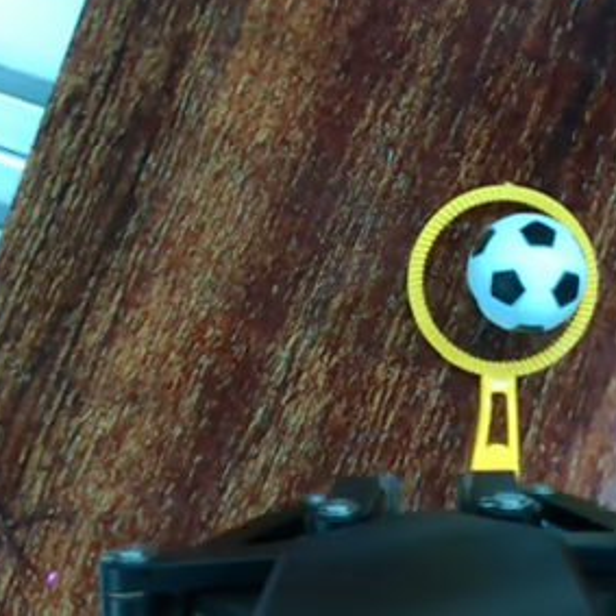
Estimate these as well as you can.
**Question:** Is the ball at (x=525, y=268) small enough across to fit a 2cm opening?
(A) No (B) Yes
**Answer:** (A)

